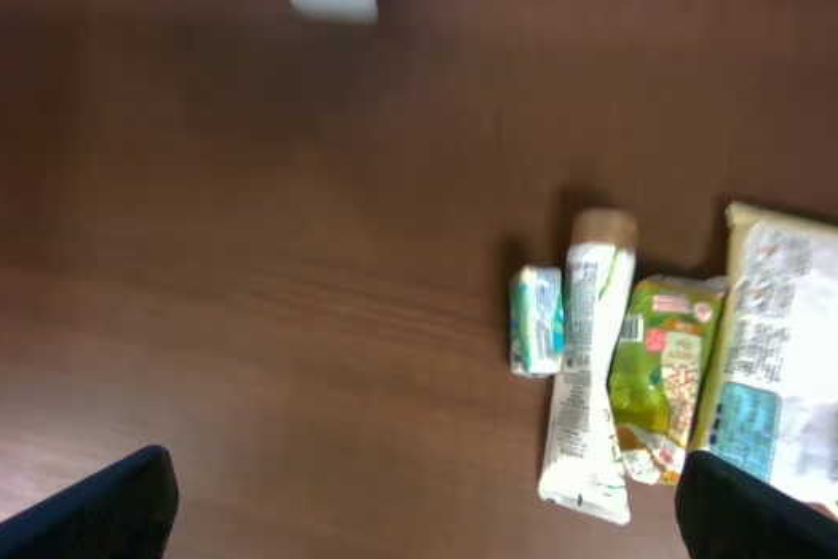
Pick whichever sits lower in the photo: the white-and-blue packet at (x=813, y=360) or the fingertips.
The fingertips are lower in the photo.

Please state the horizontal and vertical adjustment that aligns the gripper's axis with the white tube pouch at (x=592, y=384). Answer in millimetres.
Aligning the claw with the white tube pouch at (x=592, y=384) in gripper coordinates takes 113 mm right and 137 mm down.

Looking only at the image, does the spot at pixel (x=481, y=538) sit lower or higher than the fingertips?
The spot at pixel (x=481, y=538) is lower in the image.

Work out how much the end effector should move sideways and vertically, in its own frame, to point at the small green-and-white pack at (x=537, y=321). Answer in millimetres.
Move the gripper 78 mm right and 104 mm down.

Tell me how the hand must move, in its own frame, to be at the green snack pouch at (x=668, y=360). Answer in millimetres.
The hand-frame displacement from the fingertips to the green snack pouch at (x=668, y=360) is 163 mm right, 119 mm down and 226 mm forward.

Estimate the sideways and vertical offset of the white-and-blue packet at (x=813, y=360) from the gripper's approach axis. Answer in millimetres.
In gripper coordinates, pointing the fingers straight at the white-and-blue packet at (x=813, y=360) calls for a shift of 250 mm right and 110 mm down.

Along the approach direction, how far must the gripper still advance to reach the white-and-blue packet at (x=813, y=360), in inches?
About 8.3 in.

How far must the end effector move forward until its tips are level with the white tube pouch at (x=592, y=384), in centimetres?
I'd say 22.3 cm.

